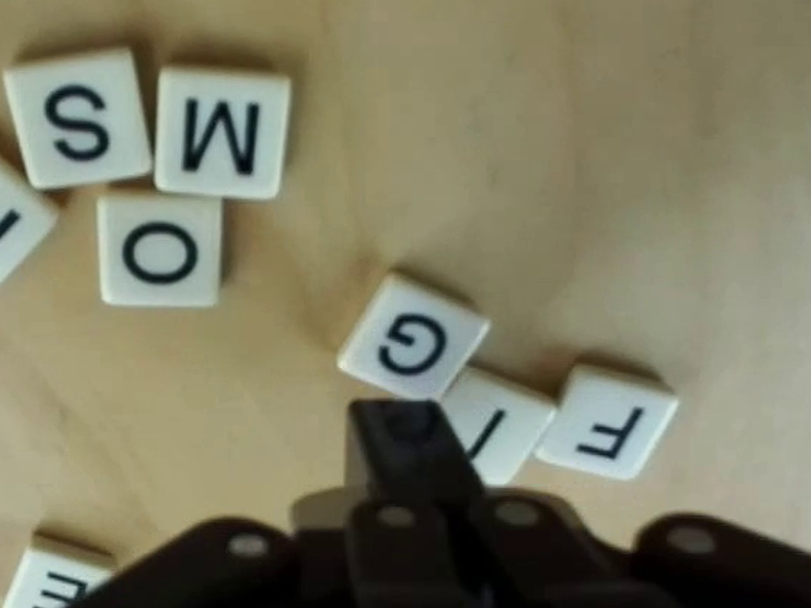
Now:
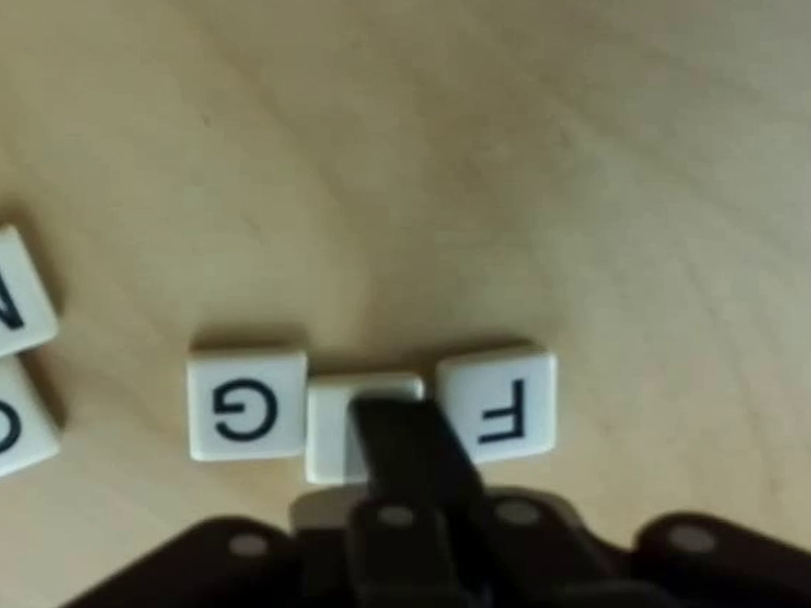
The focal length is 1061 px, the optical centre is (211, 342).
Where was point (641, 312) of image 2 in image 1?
[762, 391]
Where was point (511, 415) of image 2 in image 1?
[615, 435]
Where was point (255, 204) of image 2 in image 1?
[506, 153]
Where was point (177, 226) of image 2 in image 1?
[428, 142]
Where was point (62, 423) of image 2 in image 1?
[227, 281]
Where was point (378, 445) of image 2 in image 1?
on the gripper
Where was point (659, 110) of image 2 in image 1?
out of view
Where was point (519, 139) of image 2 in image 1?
[756, 197]
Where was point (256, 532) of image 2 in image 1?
on the gripper
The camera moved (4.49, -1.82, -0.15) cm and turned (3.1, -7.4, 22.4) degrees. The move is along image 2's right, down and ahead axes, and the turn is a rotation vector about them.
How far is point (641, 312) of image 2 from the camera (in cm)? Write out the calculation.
Match in image 1: (762, 391)
Lens distortion: small
Corrected for the turn = (762, 391) rotated by (-3.1, 7.4, -22.4) degrees = (931, 195)
Parallax in x = 931 − 641 = 290 px
Pixels from centre = 931 − 211 = 720 px
Depth = (focal length × move right − pixels from centre × move ahead) / parallax = (1061 × 4.49 − 720 × (-0.15)) / 290 = (4763.89 − (-108)) / 290 = 4871.89 / 290 = 16.8 cm
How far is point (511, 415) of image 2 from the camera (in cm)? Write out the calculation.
Match in image 1: (615, 435)
Lens distortion: small
Corrected for the turn = (615, 435) rotated by (-3.1, 7.4, -22.4) degrees = (796, 300)
Parallax in x = 796 − 511 = 285 px
Pixels from centre = 796 − 211 = 585 px
Depth = (focal length × move right − pixels from centre × move ahead) / parallax = (1061 × 4.49 − 585 × (-0.15)) / 285 = (4763.89 − (-87.75)) / 285 = 4851.64 / 285 = 17.0 cm
